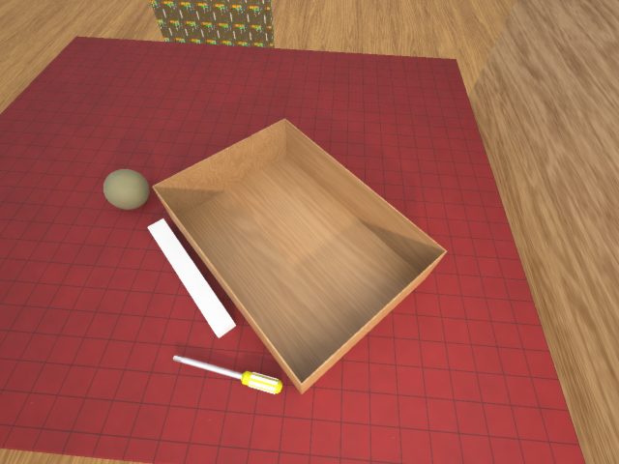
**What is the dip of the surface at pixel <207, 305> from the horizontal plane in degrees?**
0°

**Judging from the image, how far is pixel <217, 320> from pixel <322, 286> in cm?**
13.3 centimeters

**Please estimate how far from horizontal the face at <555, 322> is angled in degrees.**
90°

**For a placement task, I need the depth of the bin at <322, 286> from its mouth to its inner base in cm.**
7.2 centimeters

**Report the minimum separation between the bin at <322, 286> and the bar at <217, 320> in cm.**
1.0 centimeters

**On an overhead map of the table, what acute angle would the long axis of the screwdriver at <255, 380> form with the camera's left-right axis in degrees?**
14°

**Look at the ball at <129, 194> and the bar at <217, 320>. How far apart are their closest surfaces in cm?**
3.9 centimeters

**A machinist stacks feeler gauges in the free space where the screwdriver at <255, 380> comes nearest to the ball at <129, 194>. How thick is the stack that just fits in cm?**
21.7 centimeters

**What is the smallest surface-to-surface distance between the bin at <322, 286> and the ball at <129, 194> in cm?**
4.2 centimeters

